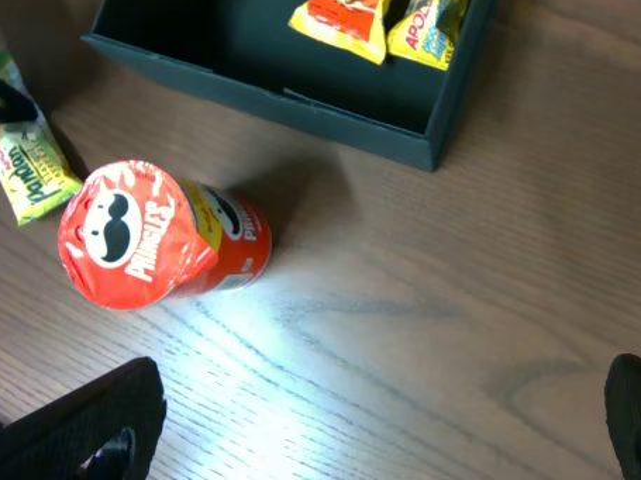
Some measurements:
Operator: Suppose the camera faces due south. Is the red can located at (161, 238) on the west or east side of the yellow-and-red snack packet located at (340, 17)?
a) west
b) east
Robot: b) east
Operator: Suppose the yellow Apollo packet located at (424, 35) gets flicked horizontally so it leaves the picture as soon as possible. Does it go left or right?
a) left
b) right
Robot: b) right
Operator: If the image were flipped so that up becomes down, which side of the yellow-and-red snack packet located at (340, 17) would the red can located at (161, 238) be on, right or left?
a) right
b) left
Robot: b) left
